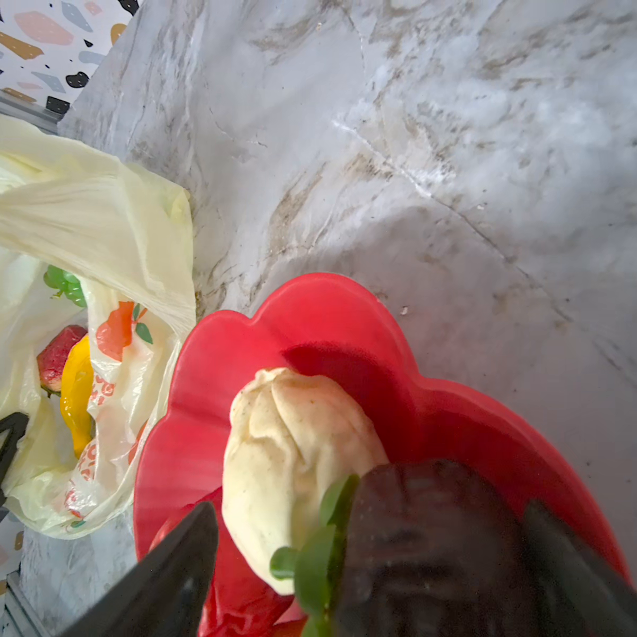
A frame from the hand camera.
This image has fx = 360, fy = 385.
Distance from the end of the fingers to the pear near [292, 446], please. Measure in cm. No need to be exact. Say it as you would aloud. Four centimetres
